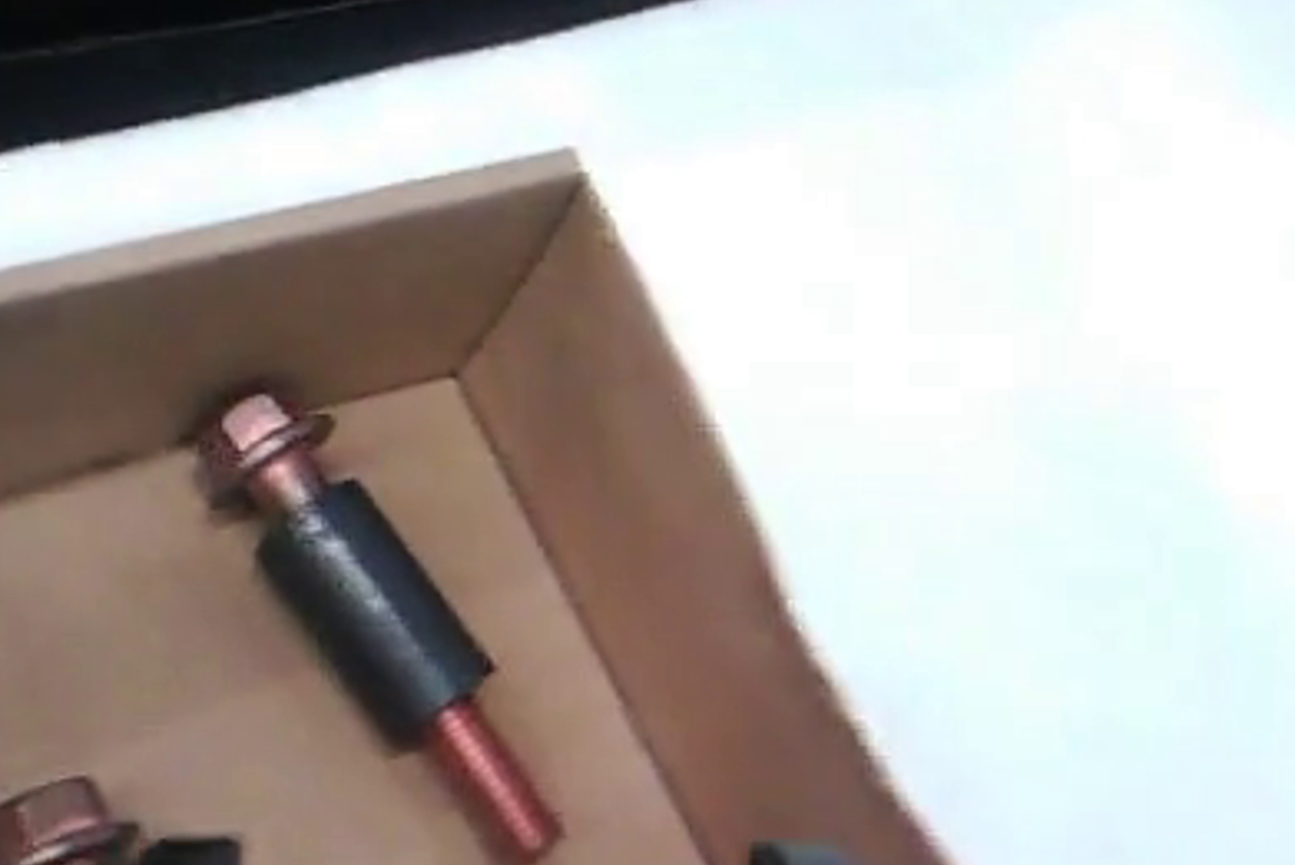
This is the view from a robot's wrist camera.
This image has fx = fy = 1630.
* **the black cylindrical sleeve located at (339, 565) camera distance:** 20 cm
